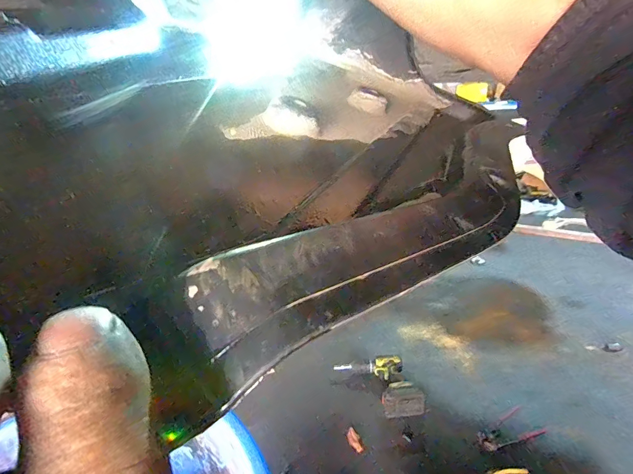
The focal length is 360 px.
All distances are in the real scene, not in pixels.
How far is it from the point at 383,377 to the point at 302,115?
1089 millimetres

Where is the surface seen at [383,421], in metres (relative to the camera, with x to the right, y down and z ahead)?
(0.188, 0.519, 1.011)

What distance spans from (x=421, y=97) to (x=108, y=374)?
0.463 meters

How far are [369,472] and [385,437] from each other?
0.116 m

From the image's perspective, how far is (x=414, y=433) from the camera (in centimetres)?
96.8

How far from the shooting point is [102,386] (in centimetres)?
6.0

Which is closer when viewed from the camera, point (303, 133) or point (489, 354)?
point (303, 133)

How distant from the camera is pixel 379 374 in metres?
1.169

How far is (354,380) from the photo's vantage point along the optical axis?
3.699ft

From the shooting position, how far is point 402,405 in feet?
3.321

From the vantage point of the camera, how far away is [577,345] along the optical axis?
1.354 meters

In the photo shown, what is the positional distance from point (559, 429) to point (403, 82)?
1.083 meters

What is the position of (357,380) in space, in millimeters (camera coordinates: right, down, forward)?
(129, 451, 1129)

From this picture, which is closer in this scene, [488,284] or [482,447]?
[482,447]

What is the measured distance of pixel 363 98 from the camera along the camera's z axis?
13.77 inches

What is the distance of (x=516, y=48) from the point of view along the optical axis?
9.19 inches

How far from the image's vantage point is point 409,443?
37.26 inches

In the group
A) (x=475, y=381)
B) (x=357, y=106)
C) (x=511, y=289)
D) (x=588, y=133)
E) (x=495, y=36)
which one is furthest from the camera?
(x=511, y=289)

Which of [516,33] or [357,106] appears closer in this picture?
[516,33]

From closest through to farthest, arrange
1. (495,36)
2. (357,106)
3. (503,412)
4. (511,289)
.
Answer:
(495,36) < (357,106) < (503,412) < (511,289)

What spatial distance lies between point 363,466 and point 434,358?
0.541 metres

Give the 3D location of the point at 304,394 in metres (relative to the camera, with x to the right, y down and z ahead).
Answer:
(-0.035, 0.459, 1.044)

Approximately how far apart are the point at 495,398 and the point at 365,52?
1150 millimetres
